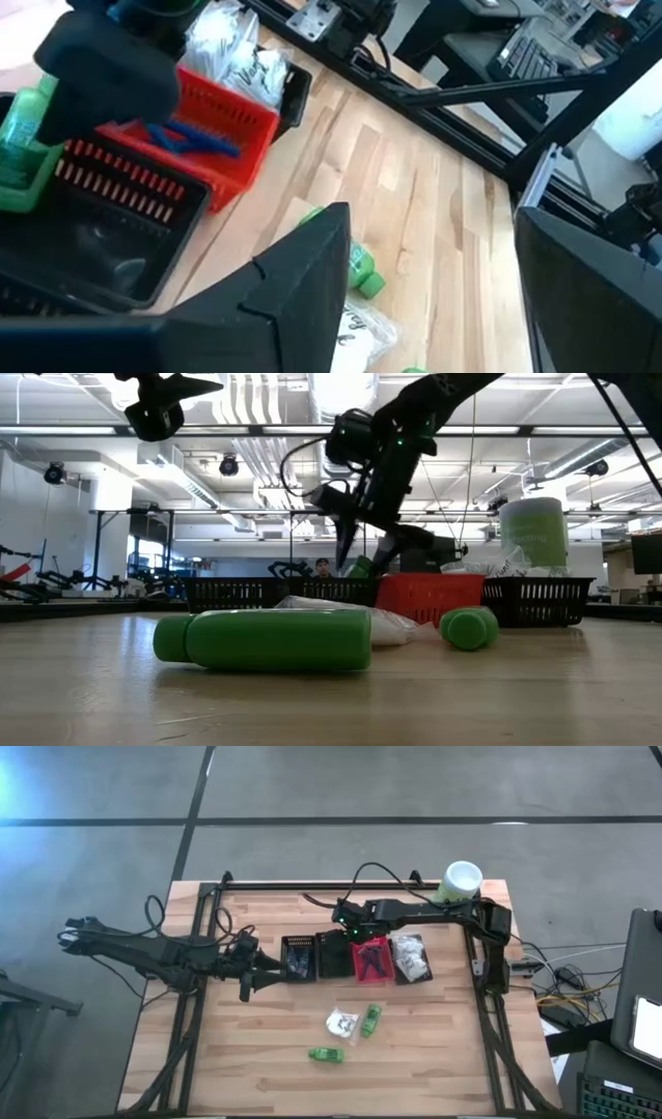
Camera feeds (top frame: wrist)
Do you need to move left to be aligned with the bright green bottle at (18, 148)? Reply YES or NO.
YES
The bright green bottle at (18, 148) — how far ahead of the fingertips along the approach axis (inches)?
7 in
